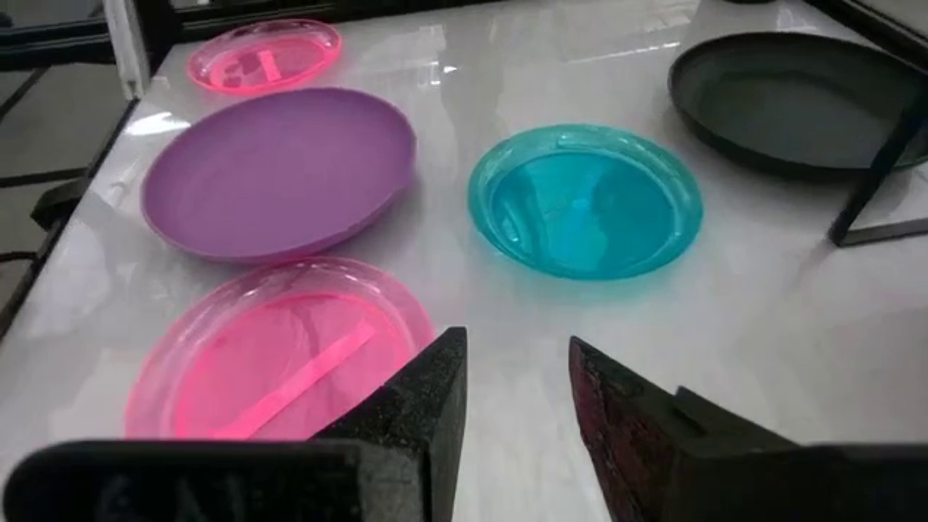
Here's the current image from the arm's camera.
In the photo, is the purple plate at (279, 176) right or left of the black plate at (790, 99)?
left

Down or up — which way should the gripper shift in the frame to approach the black plate at (790, 99)?
up

